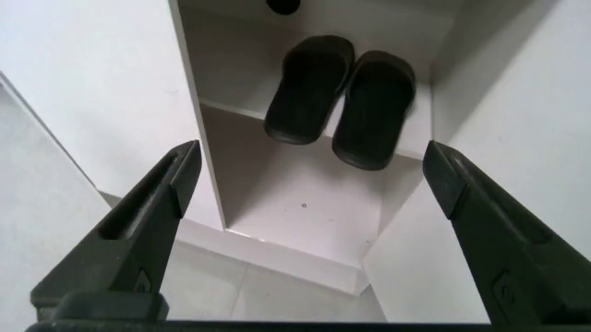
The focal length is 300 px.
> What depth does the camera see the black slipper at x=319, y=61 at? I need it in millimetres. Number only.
416
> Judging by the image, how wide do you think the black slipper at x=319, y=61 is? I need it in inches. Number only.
3.1
